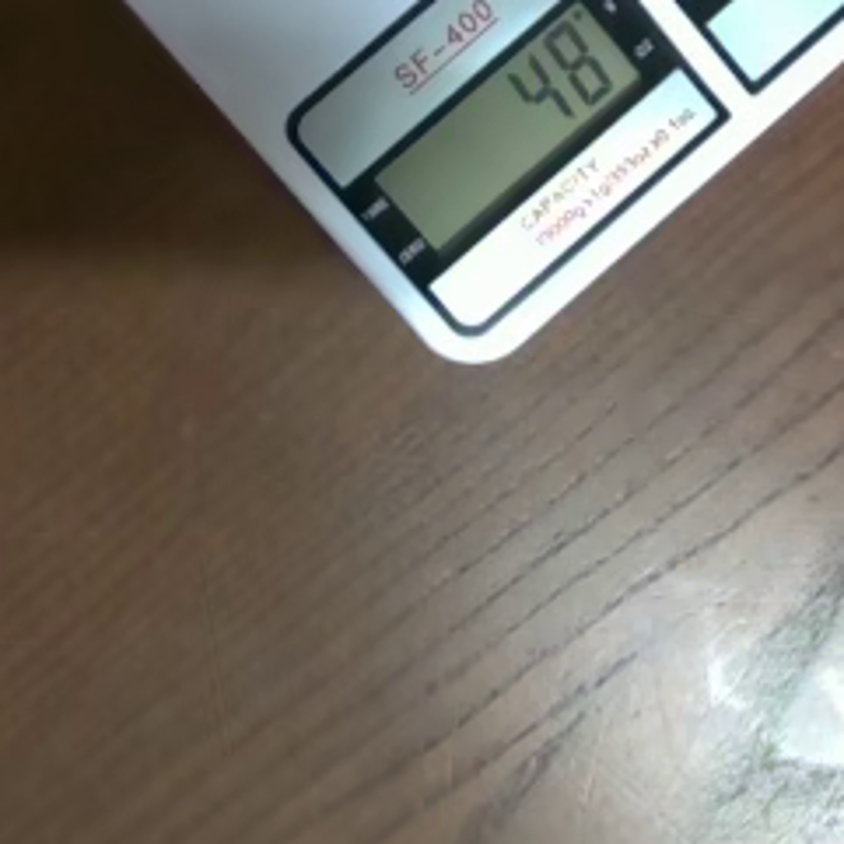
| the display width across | 1.9 centimetres. |
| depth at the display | 21.7 centimetres. |
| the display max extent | 5.1 centimetres. |
